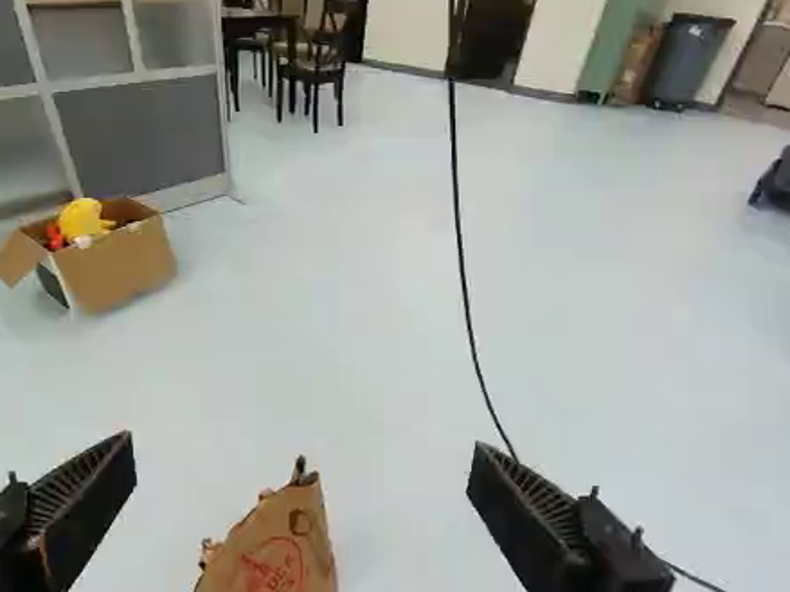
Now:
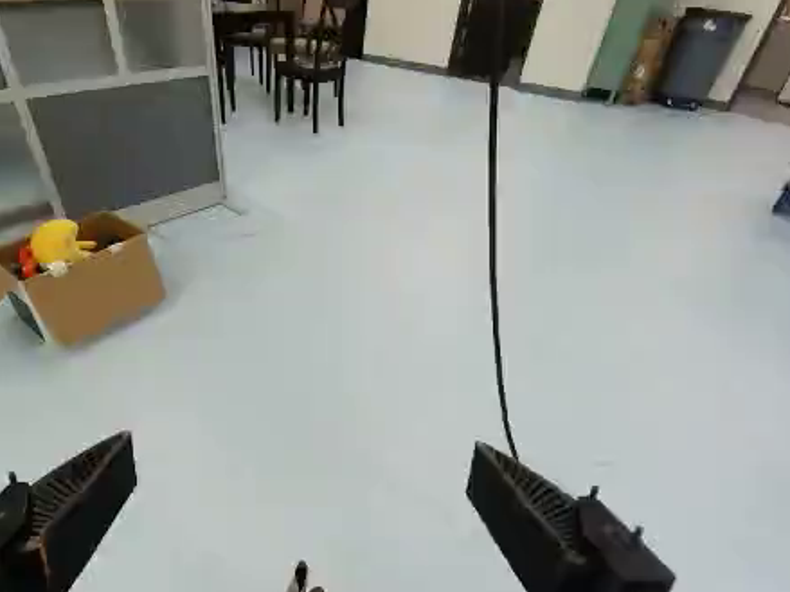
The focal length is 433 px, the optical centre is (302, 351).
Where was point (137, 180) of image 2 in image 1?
[150, 171]
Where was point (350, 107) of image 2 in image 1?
[348, 108]
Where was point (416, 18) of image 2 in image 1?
[413, 24]
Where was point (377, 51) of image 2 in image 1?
[375, 55]
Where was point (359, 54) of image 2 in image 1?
[358, 58]
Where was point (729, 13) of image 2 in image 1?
[714, 18]
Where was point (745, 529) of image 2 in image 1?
[695, 467]
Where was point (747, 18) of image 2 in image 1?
[732, 23]
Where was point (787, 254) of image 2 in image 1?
[757, 241]
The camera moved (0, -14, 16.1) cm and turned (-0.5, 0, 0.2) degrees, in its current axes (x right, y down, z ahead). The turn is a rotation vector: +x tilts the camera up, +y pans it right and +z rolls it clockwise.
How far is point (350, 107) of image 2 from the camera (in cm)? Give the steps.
Match in image 1: (348, 108)
Lens distortion: small
Corrected for the turn = (348, 108) rotated by (0.5, 0, -0.2) degrees = (347, 103)
Parallax in y = 103 - 107 = -4 px, too small to triangulate
Depth by eye: about 483.2 cm
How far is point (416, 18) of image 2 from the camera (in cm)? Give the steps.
Match in image 1: (413, 24)
Lens distortion: small
Corrected for the turn = (413, 24) rotated by (0.5, 0, -0.2) degrees = (413, 18)
Parallax in x = 413 - 416 = -3 px, too small to triangulate
Depth by eye: about 632.6 cm
